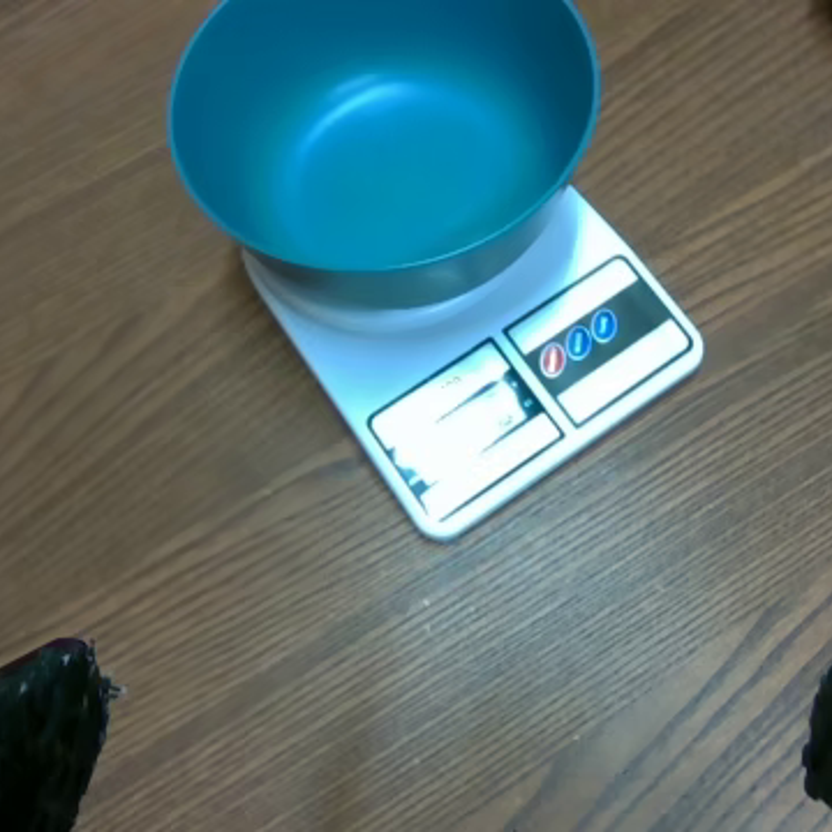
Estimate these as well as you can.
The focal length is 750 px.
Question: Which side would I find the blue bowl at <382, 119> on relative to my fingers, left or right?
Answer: left

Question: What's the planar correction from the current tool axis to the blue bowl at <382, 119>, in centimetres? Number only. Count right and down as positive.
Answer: -4.2, -4.3

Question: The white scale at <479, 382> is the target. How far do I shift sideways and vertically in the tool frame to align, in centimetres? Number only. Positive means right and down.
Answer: 0.5, 5.9

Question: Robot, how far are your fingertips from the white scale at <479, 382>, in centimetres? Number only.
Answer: 24.0

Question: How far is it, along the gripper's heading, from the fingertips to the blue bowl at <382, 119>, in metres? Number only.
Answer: 0.314

